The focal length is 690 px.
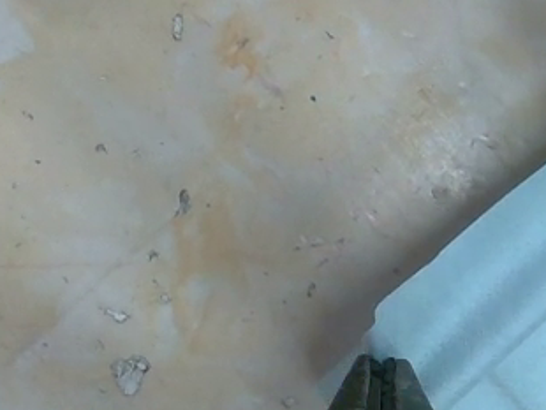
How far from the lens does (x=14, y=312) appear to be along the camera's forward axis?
6.68 inches

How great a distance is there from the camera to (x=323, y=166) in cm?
17.7

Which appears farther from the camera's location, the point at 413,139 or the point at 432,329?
the point at 413,139

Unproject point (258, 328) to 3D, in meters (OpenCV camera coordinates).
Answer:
(-0.004, 0.031, 0.171)

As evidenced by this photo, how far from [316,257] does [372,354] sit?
34mm

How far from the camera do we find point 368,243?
0.175 meters

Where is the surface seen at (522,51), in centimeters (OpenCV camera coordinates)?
(6.7, -4.1, 18.2)

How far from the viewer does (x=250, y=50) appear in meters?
0.179

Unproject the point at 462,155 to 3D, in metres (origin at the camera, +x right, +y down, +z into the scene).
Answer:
(0.050, -0.013, 0.178)

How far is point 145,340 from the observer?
17.0 centimetres

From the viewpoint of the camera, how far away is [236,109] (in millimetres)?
177

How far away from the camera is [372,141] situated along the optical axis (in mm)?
178

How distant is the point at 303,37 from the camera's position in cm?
18.0

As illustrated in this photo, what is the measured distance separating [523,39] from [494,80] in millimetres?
14

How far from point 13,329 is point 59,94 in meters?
0.057

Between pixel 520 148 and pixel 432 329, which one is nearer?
pixel 432 329

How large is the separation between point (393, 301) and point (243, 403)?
0.048 meters

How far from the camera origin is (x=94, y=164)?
174 mm

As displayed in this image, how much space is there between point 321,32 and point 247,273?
0.209 feet

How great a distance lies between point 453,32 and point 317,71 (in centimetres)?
3.8
